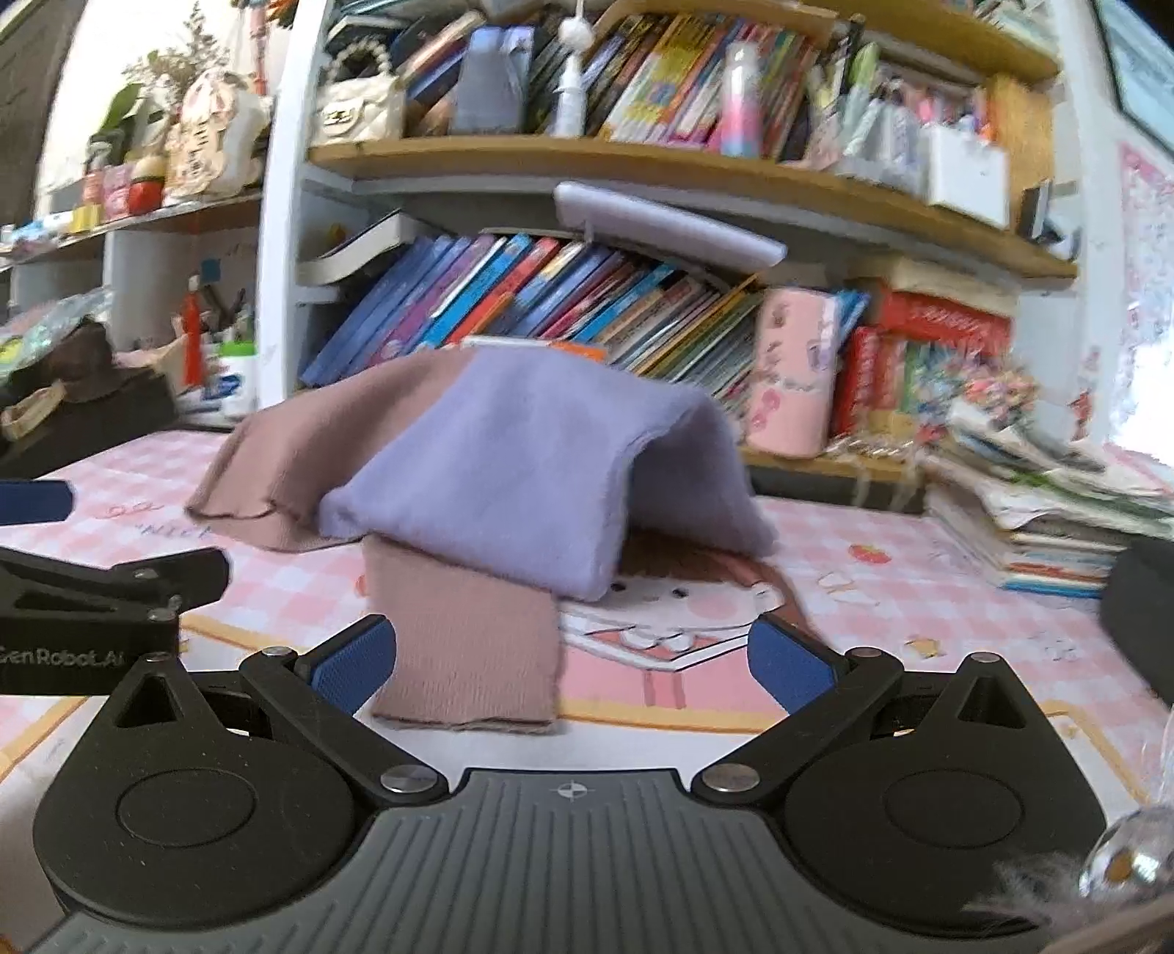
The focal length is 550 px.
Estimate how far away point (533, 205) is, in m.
0.599
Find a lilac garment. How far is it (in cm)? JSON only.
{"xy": [523, 478], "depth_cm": 30.7}
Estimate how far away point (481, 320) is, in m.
0.579
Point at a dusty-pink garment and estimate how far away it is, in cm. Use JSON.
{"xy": [478, 643], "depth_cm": 24.1}
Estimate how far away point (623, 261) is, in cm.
54.7
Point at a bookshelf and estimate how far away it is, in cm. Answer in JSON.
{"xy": [523, 164], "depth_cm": 51.1}
